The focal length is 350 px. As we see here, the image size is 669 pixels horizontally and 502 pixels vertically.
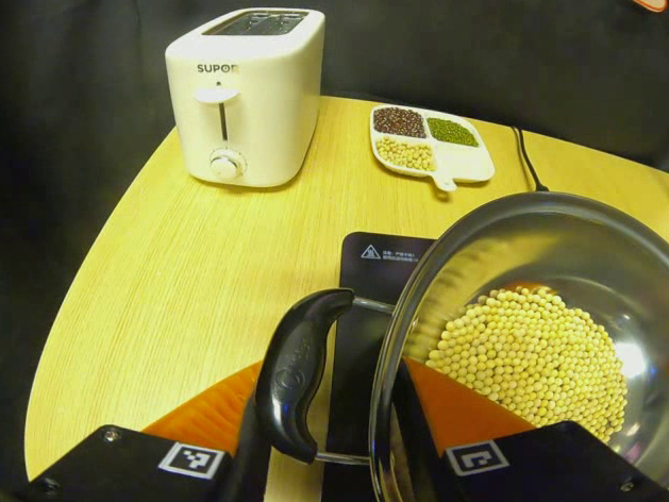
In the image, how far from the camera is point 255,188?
336 mm

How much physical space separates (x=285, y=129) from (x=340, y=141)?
0.137 m

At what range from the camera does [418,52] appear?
404 mm

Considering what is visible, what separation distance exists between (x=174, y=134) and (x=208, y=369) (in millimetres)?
324

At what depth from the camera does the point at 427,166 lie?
37.7 cm

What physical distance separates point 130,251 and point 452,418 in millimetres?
285

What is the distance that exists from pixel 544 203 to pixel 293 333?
174mm

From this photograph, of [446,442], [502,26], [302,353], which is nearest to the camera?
[446,442]

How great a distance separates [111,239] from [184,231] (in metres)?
0.074

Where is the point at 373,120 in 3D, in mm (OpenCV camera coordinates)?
(54, -199, 425)

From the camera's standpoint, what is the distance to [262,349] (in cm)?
23.8

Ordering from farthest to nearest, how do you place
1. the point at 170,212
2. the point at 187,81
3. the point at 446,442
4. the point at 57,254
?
the point at 57,254, the point at 170,212, the point at 187,81, the point at 446,442

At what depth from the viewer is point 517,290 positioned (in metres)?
0.217

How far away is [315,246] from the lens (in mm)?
303

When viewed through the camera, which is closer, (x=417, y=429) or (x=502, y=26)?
(x=417, y=429)

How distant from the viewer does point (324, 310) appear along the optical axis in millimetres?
125

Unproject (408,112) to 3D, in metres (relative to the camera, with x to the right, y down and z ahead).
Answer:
(0.110, -0.228, 0.448)

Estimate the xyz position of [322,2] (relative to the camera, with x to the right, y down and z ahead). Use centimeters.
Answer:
(-1.6, -38.1, 34.6)

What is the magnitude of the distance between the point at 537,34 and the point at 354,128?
1.090 feet

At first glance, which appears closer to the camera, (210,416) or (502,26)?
(210,416)

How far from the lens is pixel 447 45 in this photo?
386 mm

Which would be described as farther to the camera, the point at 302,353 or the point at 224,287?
the point at 224,287

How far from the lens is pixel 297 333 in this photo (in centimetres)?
11.6
